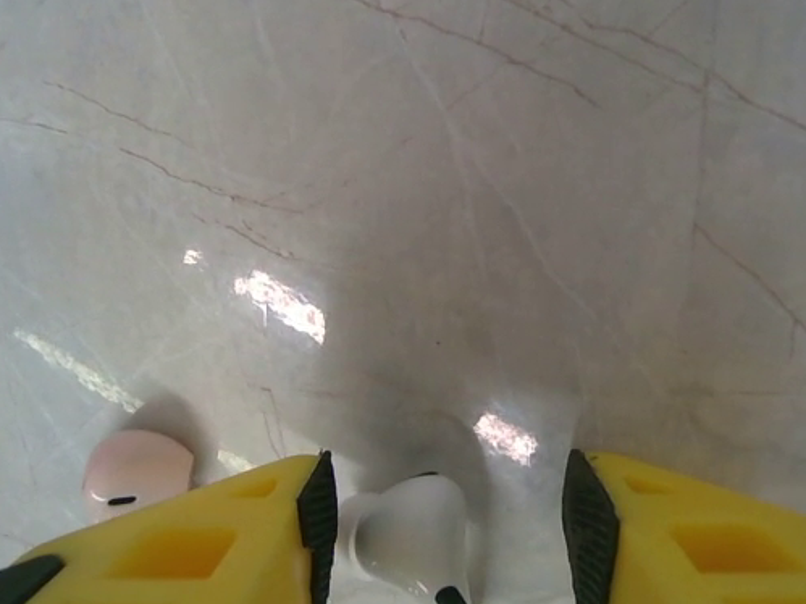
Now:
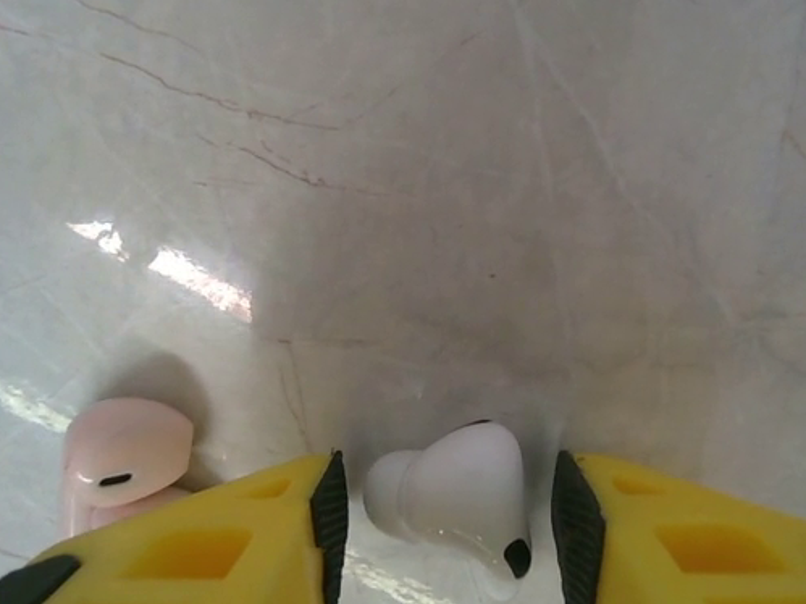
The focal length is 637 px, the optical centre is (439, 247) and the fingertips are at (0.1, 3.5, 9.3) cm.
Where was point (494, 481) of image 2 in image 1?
[439, 528]
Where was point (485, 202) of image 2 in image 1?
[429, 278]
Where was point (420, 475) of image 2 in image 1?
[376, 518]
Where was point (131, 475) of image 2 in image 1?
[136, 497]
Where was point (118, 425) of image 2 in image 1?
[129, 453]
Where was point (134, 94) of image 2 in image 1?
[145, 181]
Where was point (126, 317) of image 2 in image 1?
[141, 361]
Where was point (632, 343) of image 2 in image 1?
[568, 411]
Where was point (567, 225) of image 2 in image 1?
[501, 301]
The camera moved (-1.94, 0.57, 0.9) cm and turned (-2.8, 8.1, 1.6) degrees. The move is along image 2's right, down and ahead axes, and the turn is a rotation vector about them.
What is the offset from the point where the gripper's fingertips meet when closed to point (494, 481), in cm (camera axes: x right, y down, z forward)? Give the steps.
Match in image 1: (439, 528)
Lens distortion: small
Corrected for the turn = (439, 528) rotated by (2.8, -8.1, -1.6) degrees = (357, 495)
Parallax in x = 357 − 494 = -137 px
Pixels from centre = 357 − 439 = -82 px
Depth = (focal length × move right − pixels from centre × move ahead) / parallax = (637 × (-1.94) − (-82) × 0.9) / (-137) = (-1235.78 − (-73.8)) / (-137) = -1161.98 / (-137) = 8.5 cm
Right of the camera = (x − centre x) × depth / focal length = (494 − 439) × 8.5 / 637 = 0.7 cm
Down from the camera = (y − centre y) × depth / focal length = (481 − 247) × 8.5 / 637 = 3.1 cm
Offset = (right, down, depth) − fingertips = (0.7, 3.1, 8.5) − (0.1, 3.5, 9.3) = (0.6, -0.4, -0.8) cm
Is that point where the fingertips would close? yes
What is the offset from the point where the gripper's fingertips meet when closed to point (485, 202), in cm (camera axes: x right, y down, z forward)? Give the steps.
Match in image 1: (429, 278)
Lens distortion: small
Corrected for the turn = (429, 278) rotated by (2.8, -8.1, -1.6) degrees = (339, 249)
Parallax in x = 339 − 485 = -146 px
Pixels from centre = 339 − 439 = -100 px
Depth = (focal length × move right − pixels from centre × move ahead) / parallax = (637 × (-1.94) − (-100) × 0.9) / (-146) = (-1235.78 − (-90)) / (-146) = -1145.78 / (-146) = 7.8 cm
Right of the camera = (x − centre x) × depth / focal length = (485 − 439) × 7.8 / 637 = 0.6 cm
Down from the camera = (y − centre y) × depth / focal length = (202 − 247) × 7.8 / 637 = -0.6 cm
Offset = (right, down, depth) − fingertips = (0.6, -0.6, 7.8) − (0.1, 3.5, 9.3) = (0.5, -4.1, -1.5) cm
Is that point where the fingertips would close? no
